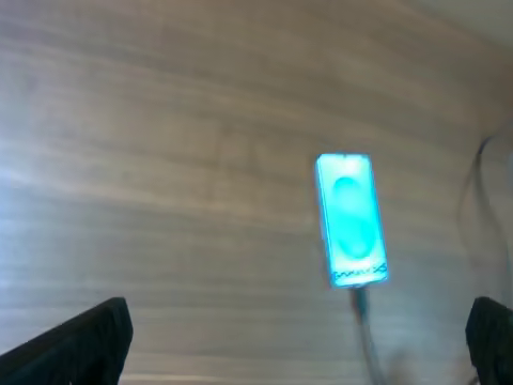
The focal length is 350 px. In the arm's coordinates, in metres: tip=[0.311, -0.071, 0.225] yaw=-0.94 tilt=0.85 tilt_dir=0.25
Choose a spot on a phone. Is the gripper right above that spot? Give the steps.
Phone: pixel (352, 218)
Going straight down, the gripper lands at: (191, 306)
Gap right in the image ≈ 0.163 m
Gap up in the image ≈ 0.095 m
Image right, in the arm's axes = (cos(yaw), sin(yaw)) = (cos(-0.94), sin(-0.94)) = (0.590, -0.808)
Image up, in the arm's axes = (-sin(yaw), cos(yaw)) = (0.808, 0.590)
Move = gap right × image right + gap up × image up = 0.163 × (0.590, -0.808) + 0.095 × (0.808, 0.590) = (0.173, -0.076) m
Target = tip + move = (0.311, -0.071) + (0.173, -0.076) = (0.484, -0.147) m
Length of the move = √(0.173² + (-0.076)²) = 0.189 m
Lined up (within 0.02 m)? 0.189 ≥ 0.02, so no
